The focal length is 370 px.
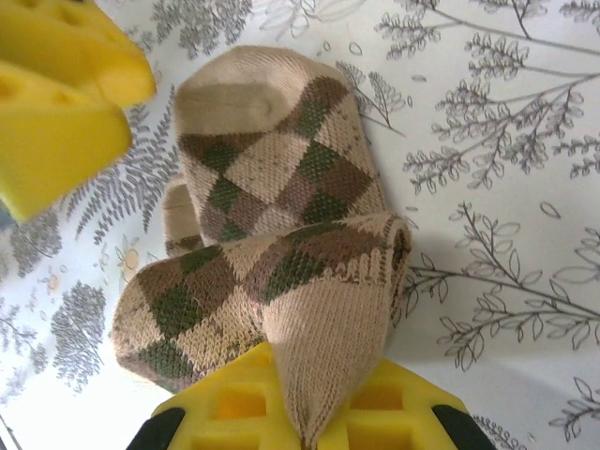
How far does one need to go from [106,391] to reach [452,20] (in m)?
0.23

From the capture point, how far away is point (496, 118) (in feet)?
0.36

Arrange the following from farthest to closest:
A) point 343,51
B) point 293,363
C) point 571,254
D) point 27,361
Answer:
point 27,361
point 343,51
point 571,254
point 293,363

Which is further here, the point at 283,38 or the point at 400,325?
the point at 283,38

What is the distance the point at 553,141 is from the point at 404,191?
4.3 centimetres

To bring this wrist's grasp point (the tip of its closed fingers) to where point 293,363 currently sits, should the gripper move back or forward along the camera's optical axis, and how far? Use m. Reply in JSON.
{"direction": "back", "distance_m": 0.026}

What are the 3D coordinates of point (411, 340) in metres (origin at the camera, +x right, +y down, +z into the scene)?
(0.033, 0.036, 0.113)

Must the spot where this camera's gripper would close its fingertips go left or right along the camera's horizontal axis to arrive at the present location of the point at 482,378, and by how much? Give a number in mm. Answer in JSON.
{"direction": "right", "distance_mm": 49}

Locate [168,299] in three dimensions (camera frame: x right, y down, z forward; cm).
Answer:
(-3.6, 2.0, 9.7)

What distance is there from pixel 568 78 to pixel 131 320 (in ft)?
0.45

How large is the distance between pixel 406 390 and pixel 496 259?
0.181 ft

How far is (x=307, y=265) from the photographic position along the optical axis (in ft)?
0.25

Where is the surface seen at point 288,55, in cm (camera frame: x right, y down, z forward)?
(-0.5, -6.1, 13.1)

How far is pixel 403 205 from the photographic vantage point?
0.12m

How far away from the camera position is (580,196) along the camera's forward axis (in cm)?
9.5

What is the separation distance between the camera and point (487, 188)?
0.11m

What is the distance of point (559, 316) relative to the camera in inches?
3.71

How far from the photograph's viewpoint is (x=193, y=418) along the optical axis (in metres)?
0.06

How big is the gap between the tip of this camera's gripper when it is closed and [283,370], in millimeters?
27

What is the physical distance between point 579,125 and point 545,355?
6.2cm

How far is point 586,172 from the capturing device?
0.313ft

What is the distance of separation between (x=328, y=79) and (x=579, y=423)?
12.0 cm

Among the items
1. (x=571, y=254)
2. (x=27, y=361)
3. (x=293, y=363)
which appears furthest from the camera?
(x=27, y=361)

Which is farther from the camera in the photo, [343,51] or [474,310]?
[343,51]

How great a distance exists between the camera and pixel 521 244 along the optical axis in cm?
10.1

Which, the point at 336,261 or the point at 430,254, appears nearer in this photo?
the point at 336,261

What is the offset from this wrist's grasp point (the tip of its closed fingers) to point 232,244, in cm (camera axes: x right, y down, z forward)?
(-2.1, -3.0, 0.8)
